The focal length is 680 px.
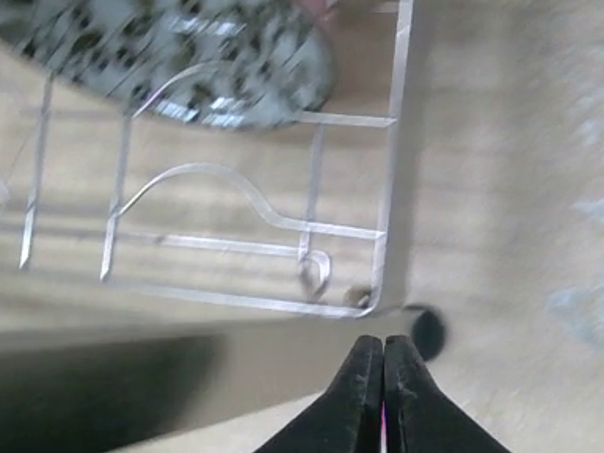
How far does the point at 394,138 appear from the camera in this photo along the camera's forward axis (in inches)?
10.91

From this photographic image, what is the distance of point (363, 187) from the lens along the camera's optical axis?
0.281 m

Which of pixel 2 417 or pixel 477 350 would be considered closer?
pixel 2 417

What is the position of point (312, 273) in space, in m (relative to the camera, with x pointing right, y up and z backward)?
(0.005, -0.020, -0.287)

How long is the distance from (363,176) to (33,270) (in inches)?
6.76

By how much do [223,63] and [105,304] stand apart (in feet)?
0.443

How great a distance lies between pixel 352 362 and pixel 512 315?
0.145 m

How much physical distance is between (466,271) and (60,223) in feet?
0.654

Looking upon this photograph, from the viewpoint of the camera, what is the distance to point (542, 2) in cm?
25.6

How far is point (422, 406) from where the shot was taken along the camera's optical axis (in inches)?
3.87

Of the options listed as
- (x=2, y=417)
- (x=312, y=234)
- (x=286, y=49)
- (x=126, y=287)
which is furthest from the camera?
(x=126, y=287)

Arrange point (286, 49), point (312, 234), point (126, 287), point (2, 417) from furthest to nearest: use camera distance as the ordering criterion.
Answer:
1. point (126, 287)
2. point (312, 234)
3. point (286, 49)
4. point (2, 417)

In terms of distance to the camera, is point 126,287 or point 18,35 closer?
point 18,35

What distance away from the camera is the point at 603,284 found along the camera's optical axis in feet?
0.778

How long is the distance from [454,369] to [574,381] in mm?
46

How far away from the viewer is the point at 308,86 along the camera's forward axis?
23.7 centimetres

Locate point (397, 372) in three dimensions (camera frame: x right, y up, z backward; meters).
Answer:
(0.017, -0.025, -0.115)

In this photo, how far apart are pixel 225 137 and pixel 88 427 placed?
8.13 inches

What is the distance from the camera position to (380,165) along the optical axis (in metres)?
0.279

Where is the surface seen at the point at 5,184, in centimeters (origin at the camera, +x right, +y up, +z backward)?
(-14.6, 2.0, -36.2)

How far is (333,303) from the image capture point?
0.923ft

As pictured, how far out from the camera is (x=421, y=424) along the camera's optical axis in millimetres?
91

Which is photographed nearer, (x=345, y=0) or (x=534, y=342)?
(x=534, y=342)
